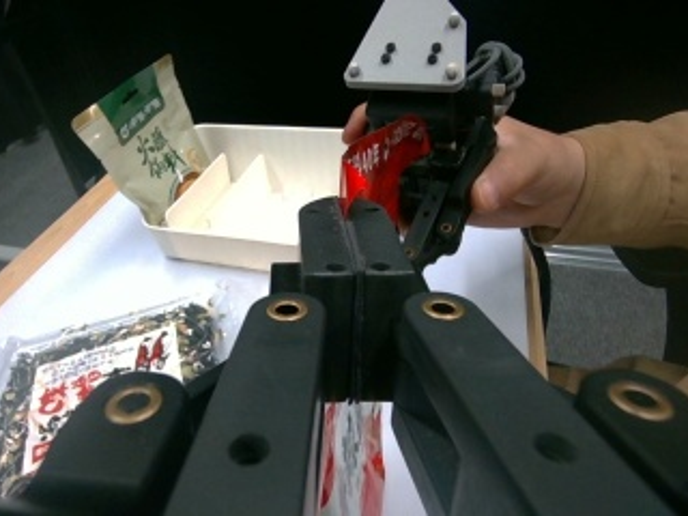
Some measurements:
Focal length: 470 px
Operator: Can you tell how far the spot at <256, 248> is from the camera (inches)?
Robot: About 17.1in.
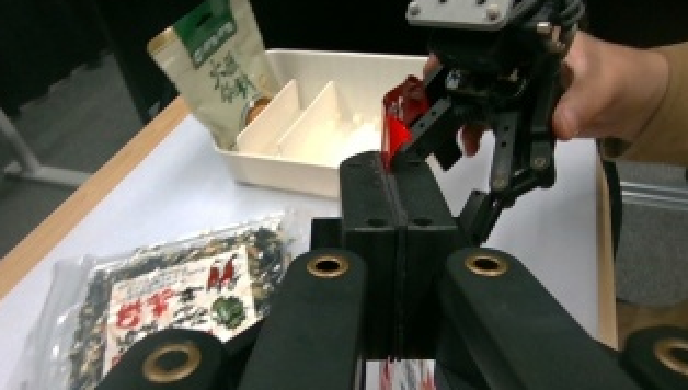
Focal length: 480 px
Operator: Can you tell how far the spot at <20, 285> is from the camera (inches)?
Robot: About 17.9in.
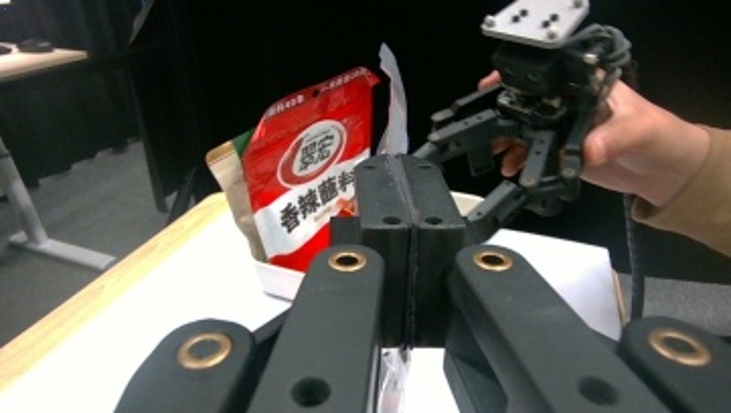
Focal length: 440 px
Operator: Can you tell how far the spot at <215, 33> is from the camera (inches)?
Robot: About 51.4in.
